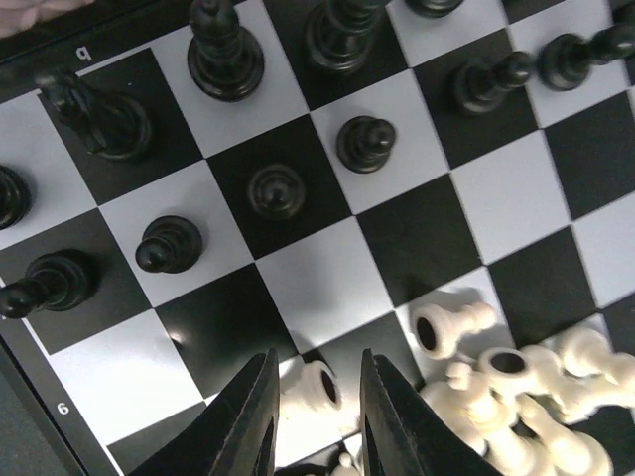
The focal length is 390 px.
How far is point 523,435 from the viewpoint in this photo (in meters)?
0.13

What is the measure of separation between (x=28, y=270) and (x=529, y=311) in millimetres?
145

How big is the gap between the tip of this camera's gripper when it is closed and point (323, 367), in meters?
0.02

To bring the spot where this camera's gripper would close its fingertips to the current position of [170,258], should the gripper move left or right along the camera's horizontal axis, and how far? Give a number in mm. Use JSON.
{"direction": "left", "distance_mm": 35}

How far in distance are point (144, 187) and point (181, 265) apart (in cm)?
2.4

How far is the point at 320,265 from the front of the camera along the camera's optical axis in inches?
4.49

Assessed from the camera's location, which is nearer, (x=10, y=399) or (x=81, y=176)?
(x=81, y=176)

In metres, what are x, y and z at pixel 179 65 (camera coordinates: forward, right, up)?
(0.102, -0.037, 0.046)

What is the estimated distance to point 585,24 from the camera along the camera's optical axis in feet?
0.38

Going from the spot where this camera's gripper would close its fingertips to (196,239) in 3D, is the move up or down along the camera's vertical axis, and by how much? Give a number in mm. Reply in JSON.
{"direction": "up", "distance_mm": 34}

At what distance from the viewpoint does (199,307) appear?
111 mm

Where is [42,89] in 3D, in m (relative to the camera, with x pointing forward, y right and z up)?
(0.075, -0.054, 0.029)

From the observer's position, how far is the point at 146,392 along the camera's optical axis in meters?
0.11

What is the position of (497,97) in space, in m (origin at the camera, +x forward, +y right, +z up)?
(0.107, 0.049, 0.040)

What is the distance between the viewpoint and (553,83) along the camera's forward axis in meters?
0.11

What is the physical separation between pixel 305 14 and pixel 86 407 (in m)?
0.13

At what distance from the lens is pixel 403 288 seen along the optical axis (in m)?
0.12

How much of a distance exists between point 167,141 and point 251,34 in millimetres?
36

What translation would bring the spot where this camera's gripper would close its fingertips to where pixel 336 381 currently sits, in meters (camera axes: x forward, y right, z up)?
(0.023, 0.005, -0.010)

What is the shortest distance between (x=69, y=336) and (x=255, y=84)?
0.09 meters

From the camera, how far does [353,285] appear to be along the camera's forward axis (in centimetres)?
11.6

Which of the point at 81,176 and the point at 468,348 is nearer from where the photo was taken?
the point at 81,176

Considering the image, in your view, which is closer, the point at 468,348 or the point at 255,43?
the point at 255,43

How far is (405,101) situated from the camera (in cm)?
11.1
